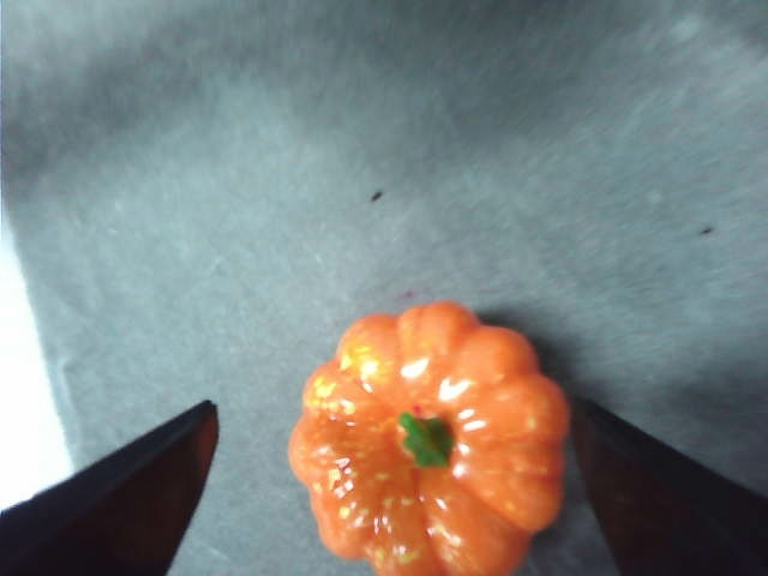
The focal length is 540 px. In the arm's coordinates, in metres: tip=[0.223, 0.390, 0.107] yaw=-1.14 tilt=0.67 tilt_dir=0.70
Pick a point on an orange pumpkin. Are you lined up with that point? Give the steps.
Orange pumpkin: pixel (425, 450)
Where the gripper would land, going straight down: (411, 419)
Error right in the image: about 0.003 m
Error up in the image: about -0.007 m
Image right, in the arm's axes = (cos(yaw), sin(yaw)) = (cos(-1.14), sin(-1.14)) = (0.418, -0.909)
Image up, in the arm's axes = (-sin(yaw), cos(yaw)) = (0.909, 0.418)
Move = error right * image right + error up * image up = 0.003 * (0.418, -0.909) + (-0.007) * (0.909, 0.418) = (-0.005, -0.006) m
Target = tip + move = (0.223, 0.390) + (-0.005, -0.006) = (0.218, 0.384) m
Length of the move = sqrt((-0.005)^2 + (-0.006)^2) = 0.008 m
Lined up (within 0.02 m)? 0.008 < 0.02, so yes
